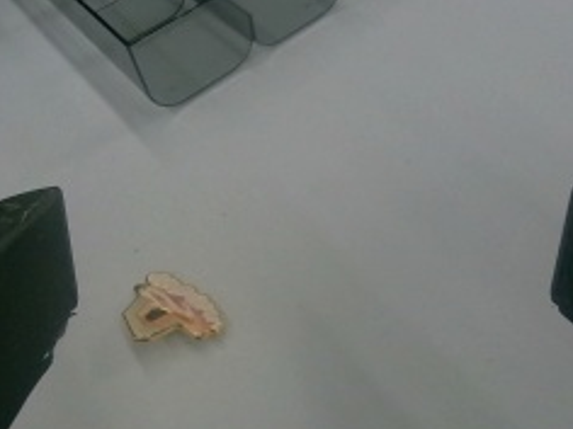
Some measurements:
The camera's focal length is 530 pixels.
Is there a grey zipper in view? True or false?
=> false
